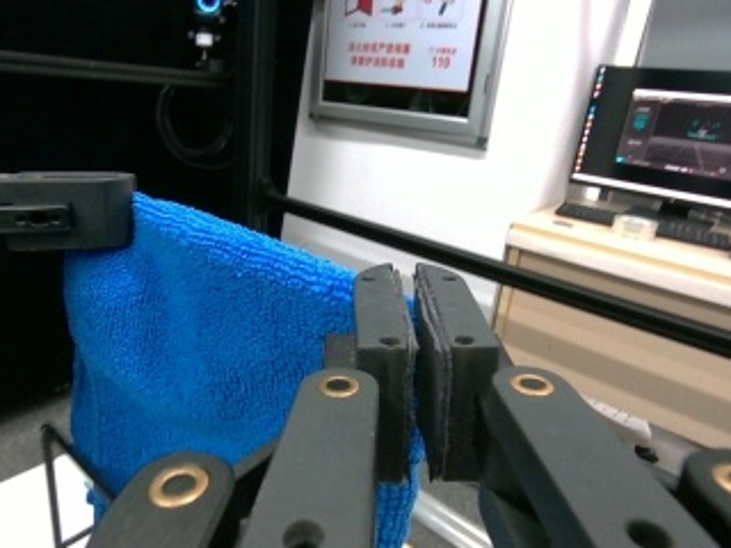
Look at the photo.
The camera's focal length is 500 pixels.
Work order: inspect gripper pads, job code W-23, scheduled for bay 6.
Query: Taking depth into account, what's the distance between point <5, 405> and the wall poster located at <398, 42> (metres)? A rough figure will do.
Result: 1.5
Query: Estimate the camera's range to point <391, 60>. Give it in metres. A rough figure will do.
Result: 1.4
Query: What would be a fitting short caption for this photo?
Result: Robot grippers holding up a towel
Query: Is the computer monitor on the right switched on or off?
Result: The monitor is switched on.
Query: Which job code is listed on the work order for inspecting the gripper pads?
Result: The job code is W-23.
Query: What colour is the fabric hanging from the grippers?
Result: Bright blue
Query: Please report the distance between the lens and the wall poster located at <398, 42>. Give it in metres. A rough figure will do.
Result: 1.4
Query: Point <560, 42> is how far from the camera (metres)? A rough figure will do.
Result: 1.3
